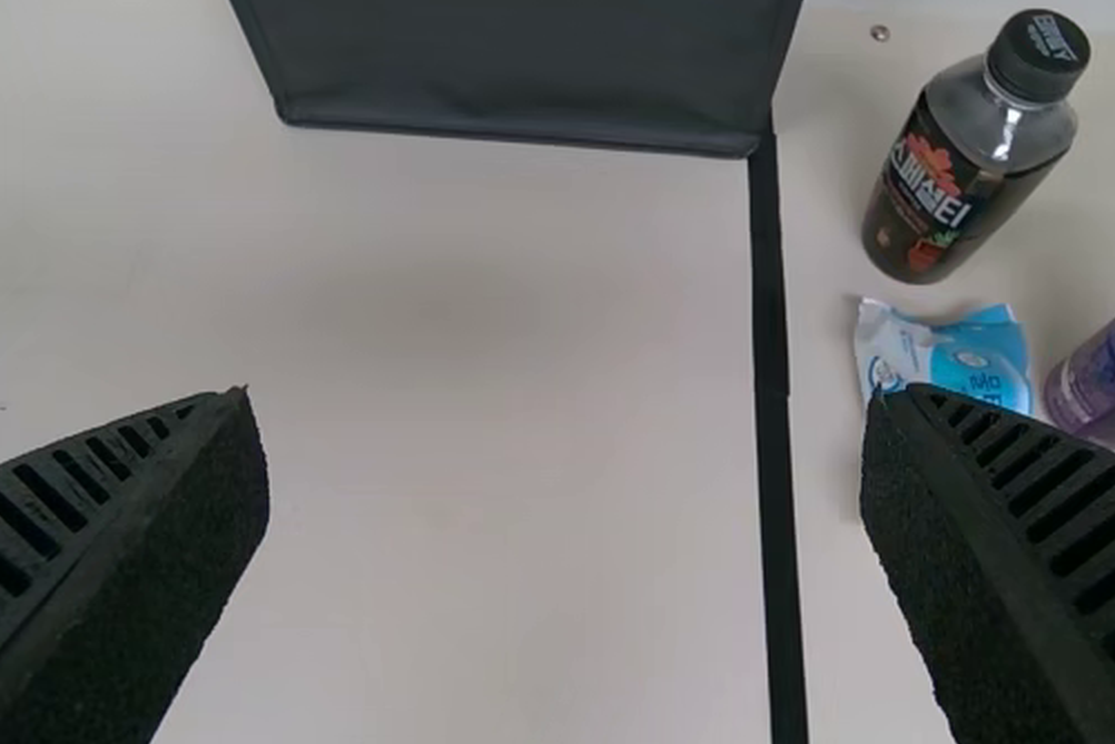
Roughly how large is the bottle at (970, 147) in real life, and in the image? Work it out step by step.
True size ≈ 16.3 cm
Edges: (871, 257), (1078, 30)
Size in pixels = √((1078 - 871)² + (257 - 30)²) = 307 px
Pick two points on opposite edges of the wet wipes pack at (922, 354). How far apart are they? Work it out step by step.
True size ≈ 8.8 cm
Edges: (854, 351), (1028, 360)
Size in pixels = √((1028 - 854)² + (360 - 351)²) = 174 px
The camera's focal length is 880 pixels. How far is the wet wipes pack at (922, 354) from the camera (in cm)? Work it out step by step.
Distance = focal length · true size / size in pixels = 880 · 8.8 / 174 = 44.5 cm
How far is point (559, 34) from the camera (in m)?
0.464
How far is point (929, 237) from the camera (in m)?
0.466
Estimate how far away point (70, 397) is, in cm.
44.7
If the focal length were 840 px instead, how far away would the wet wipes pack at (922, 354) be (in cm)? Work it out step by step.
Distance = focal length · true size / size in pixels = 840 · 8.8 / 174 = 42.5 cm
